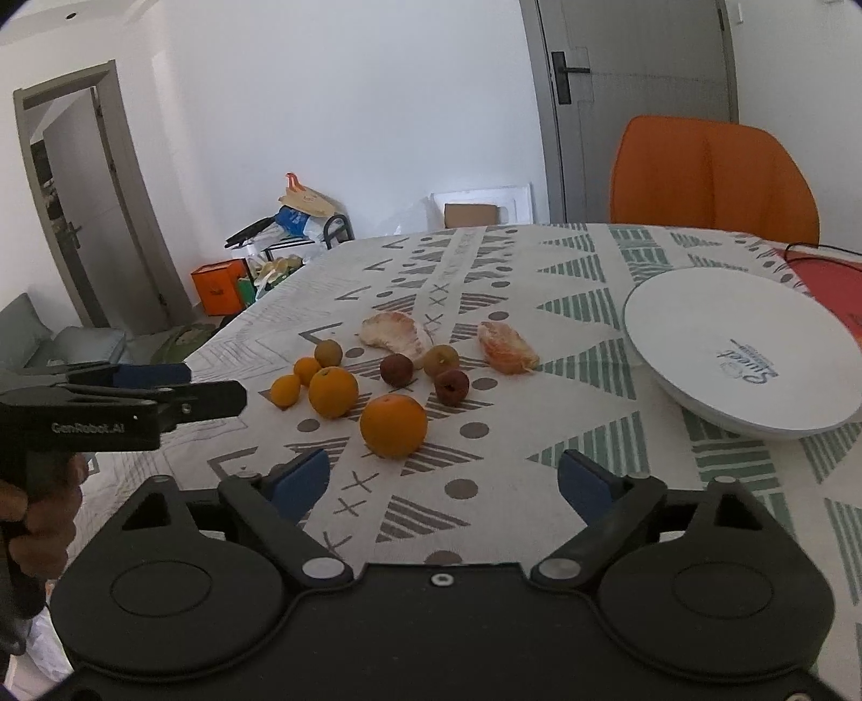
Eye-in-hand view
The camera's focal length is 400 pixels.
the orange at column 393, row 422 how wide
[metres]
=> 0.043
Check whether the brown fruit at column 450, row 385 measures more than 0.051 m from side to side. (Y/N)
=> N.
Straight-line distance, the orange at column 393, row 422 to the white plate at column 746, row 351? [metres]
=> 0.278
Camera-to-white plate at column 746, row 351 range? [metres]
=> 0.256
